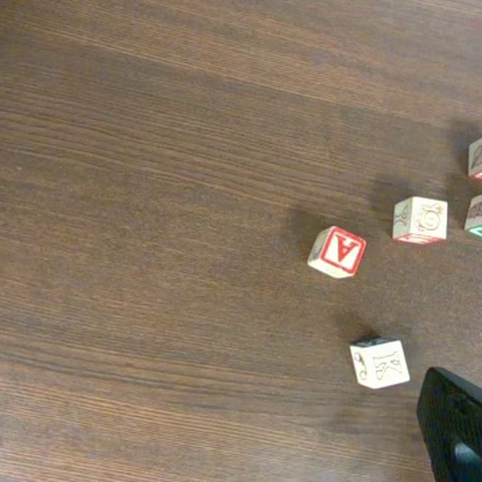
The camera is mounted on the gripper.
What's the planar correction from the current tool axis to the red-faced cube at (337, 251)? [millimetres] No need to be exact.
Right 99 millimetres, down 82 millimetres
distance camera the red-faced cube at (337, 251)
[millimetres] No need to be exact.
335 millimetres
